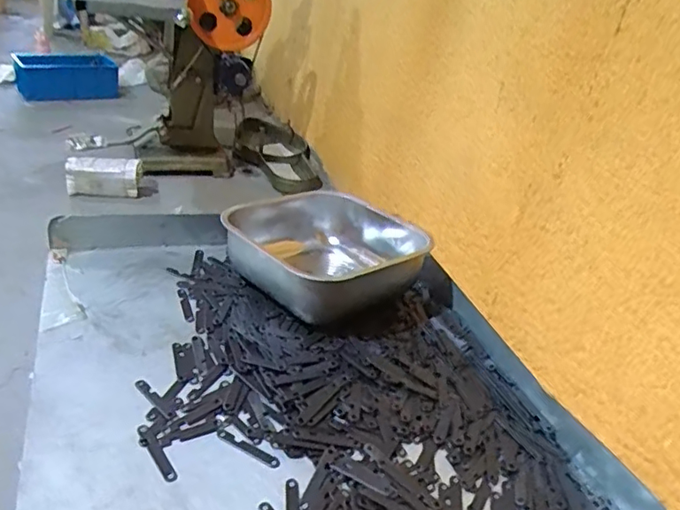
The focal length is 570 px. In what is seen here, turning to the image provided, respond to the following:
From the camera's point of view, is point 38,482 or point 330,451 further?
point 330,451

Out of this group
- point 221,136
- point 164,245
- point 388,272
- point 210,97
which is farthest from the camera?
point 221,136

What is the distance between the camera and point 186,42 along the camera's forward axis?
7.267 feet

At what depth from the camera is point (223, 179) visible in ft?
8.918

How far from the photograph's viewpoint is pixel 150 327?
51.2cm

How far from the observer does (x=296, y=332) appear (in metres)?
0.526

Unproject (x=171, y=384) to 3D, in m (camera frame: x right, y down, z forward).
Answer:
(-0.136, 0.105, 0.458)

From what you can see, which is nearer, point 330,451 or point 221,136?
point 330,451

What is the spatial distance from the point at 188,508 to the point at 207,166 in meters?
2.445

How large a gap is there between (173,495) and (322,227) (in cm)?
36.7

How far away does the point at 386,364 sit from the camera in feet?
1.661

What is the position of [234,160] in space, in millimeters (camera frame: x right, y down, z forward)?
(-530, -472, 2844)

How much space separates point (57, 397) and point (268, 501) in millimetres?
179

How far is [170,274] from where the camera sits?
589mm

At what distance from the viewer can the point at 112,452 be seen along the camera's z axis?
0.392 metres

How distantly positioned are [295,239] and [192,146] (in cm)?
213.3

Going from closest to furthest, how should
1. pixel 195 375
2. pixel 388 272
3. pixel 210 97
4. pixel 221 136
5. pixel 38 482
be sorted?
1. pixel 38 482
2. pixel 195 375
3. pixel 388 272
4. pixel 210 97
5. pixel 221 136

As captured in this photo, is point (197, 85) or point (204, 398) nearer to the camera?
point (204, 398)

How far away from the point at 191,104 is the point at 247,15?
0.451m

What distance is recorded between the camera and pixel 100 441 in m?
0.399

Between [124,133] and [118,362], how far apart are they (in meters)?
2.255

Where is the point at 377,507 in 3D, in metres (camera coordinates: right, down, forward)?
(0.025, 0.168, 0.381)

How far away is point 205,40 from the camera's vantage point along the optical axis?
86.93 inches
